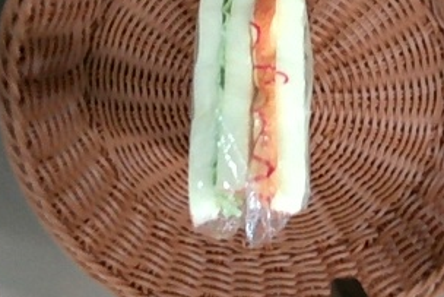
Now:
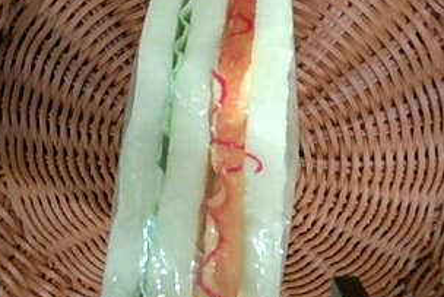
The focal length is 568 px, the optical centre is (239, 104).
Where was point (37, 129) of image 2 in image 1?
[125, 91]
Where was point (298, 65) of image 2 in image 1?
[313, 20]
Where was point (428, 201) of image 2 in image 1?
[425, 122]
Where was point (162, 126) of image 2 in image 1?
[219, 61]
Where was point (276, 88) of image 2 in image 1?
[295, 28]
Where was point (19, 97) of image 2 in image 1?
[111, 68]
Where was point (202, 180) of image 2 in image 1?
[249, 93]
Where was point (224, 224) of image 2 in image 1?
[265, 115]
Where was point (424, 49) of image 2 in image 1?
[407, 2]
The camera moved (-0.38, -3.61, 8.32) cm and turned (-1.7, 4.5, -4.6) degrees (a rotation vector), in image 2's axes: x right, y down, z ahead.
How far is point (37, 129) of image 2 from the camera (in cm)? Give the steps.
Same point in image 1: (125, 91)
Lens distortion: small
With the camera's turn undone = (125, 91) rotated by (1.7, -4.5, 4.6) degrees = (80, 63)
Parallax in y = 63 − 129 = -66 px
Pixels from centre = 63 − 104 = -41 px
Depth = (focal length × move down − pixels from centre × move ahead) ÷ parallax = (568 × (-3.61) − (-41) × 8.32) ÷ (-66) = (-2050.48 − (-341.12)) ÷ (-66) = -1709.36 ÷ (-66) = 25.9 cm
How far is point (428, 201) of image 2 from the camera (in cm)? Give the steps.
Same point in image 1: (425, 122)
Lens distortion: small
With the camera's turn undone = (425, 122) rotated by (1.7, -4.5, 4.6) degrees = (375, 118)
Parallax in y = 118 − 201 = -83 px
Pixels from centre = 118 − 104 = 14 px
Depth = (focal length × move down − pixels from centre × move ahead) ÷ parallax = (568 × (-3.61) − 14 × 8.32) ÷ (-83) = (-2050.48 − 116.48) ÷ (-83) = -2166.96 ÷ (-83) = 26.1 cm
